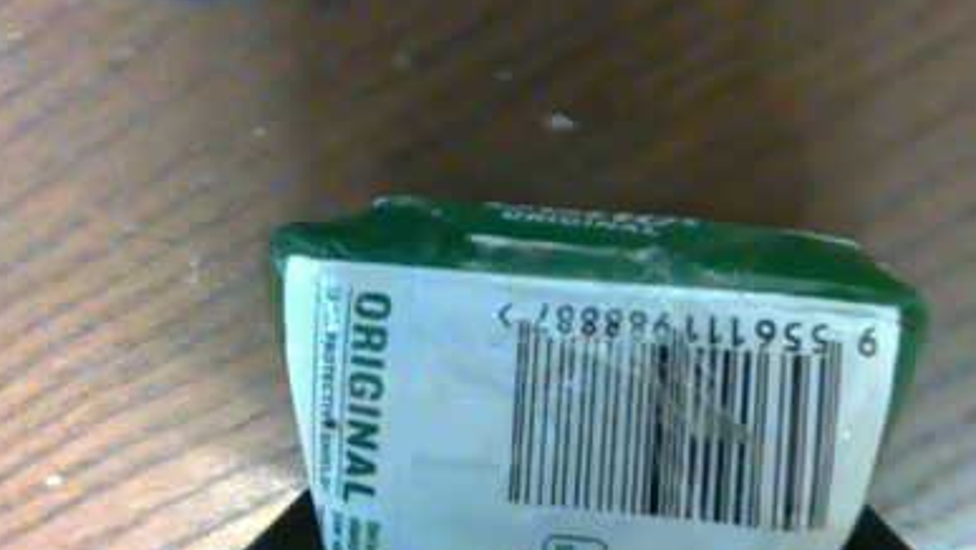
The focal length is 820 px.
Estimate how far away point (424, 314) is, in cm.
6.9
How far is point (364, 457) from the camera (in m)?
0.070
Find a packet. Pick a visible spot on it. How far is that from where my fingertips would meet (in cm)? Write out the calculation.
Where the fingertips would meet: pixel (583, 529), depth ≈ 9.5 cm
Packet: pixel (601, 384), depth ≈ 6.8 cm
Forward = object depth − fingertip depth = 6.8 − 9.5 = -2.7 cm
Right of the fingertips ≈ 0.2 cm
Down from the fingertips ≈ -2.2 cm
Total distance = √(forward² + right² + down²) = √((-2.7)² + 0.2² + (-2.2)²) = 3.5 cm
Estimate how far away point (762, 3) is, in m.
0.083
